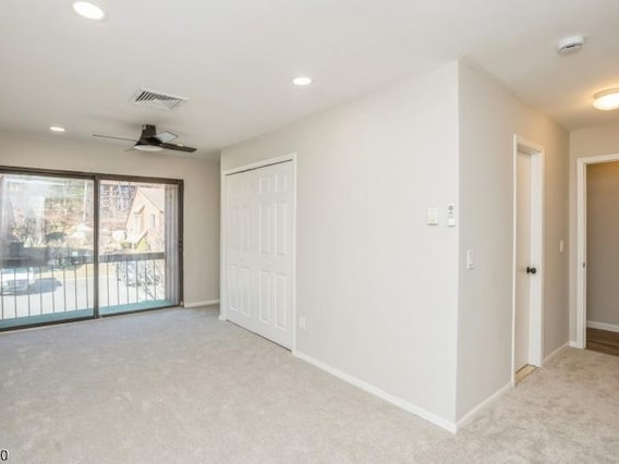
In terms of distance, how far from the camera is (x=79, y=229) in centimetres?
489

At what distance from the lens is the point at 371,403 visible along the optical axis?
275cm

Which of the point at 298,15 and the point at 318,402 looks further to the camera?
the point at 318,402

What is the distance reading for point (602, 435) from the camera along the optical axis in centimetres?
238

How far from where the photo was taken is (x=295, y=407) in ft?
8.73

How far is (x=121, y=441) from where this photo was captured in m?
2.20

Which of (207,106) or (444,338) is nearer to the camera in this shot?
(444,338)

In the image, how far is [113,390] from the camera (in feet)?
9.42

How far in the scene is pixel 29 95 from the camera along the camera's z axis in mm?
2993

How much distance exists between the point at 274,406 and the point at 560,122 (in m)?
3.87

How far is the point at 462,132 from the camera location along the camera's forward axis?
241 cm

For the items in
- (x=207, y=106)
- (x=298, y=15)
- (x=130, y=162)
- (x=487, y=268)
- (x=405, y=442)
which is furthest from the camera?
(x=130, y=162)

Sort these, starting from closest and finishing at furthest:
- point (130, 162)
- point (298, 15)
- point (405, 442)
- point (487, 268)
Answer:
point (298, 15) < point (405, 442) < point (487, 268) < point (130, 162)

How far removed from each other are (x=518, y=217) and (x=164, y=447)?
10.8 ft

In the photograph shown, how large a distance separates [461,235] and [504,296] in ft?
2.85

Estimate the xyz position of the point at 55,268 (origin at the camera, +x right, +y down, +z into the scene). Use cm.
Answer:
(-346, 50, 477)

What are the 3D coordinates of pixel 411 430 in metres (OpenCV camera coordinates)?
(0.67, 1.31, 2.39)

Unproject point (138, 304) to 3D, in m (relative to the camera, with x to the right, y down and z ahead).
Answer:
(-2.68, 1.14, 5.55)

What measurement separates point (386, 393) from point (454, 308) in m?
0.93

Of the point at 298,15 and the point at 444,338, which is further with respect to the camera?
the point at 444,338

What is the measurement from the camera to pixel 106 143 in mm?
4837

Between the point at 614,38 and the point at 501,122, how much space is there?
801mm

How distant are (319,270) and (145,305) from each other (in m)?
3.50
